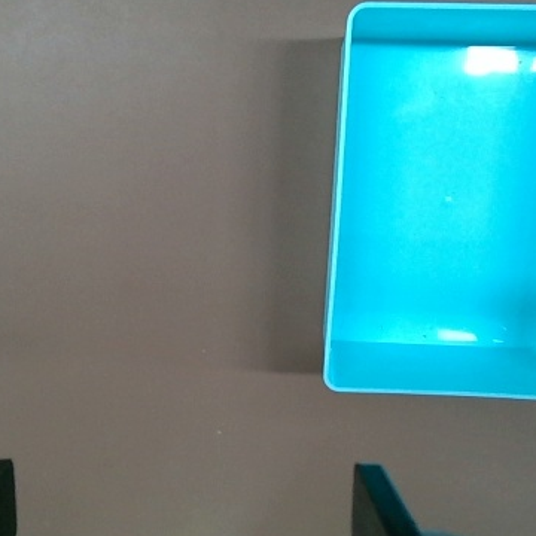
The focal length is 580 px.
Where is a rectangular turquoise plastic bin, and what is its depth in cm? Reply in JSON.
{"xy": [496, 122], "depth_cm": 54.2}
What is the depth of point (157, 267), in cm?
59.7
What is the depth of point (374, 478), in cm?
13.5
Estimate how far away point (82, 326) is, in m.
0.618
